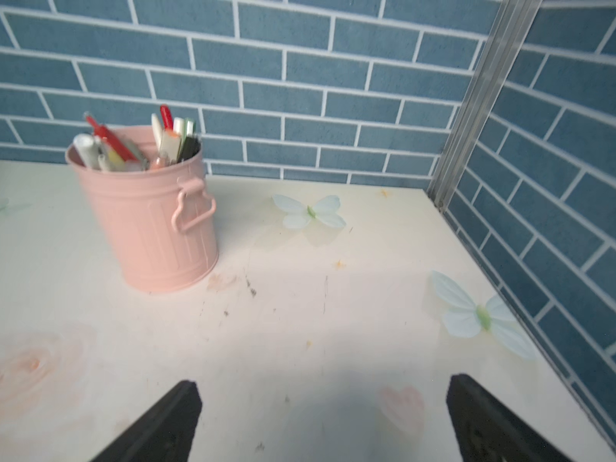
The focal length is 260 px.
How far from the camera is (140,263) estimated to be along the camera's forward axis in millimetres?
231

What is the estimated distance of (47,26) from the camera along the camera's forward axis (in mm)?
359

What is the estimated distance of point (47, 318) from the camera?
22.4cm

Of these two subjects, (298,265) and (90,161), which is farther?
(298,265)

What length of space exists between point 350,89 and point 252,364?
0.37 m

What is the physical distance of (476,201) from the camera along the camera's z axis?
41.8 cm

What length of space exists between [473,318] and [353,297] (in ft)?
0.43

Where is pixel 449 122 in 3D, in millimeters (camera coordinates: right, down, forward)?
(234, -167, 426)

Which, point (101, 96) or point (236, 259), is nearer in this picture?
point (236, 259)

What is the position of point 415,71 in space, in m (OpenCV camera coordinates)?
(0.158, -0.218, 0.384)

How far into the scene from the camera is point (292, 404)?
0.631ft

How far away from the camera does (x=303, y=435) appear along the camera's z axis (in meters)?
0.18

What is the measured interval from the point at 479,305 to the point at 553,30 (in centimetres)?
31.4

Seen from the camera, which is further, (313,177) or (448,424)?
(313,177)

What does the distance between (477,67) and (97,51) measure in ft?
1.78

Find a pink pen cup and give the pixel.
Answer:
(152, 223)

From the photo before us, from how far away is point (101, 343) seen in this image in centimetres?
21.3

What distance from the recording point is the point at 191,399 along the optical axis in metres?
0.09
